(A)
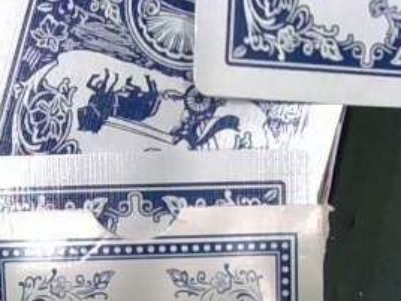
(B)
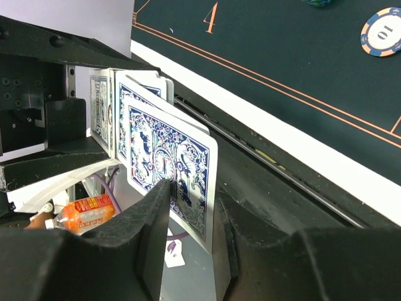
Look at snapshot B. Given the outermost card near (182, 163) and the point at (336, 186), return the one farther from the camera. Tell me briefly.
The point at (336, 186) is more distant.
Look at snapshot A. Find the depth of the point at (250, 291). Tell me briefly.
Around 102 mm.
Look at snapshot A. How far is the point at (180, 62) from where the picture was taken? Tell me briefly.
Somewhere near 109 mm.
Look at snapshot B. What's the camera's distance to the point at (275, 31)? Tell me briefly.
That's 326 mm.
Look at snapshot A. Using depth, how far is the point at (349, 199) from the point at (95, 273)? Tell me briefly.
That's roughly 269 mm.
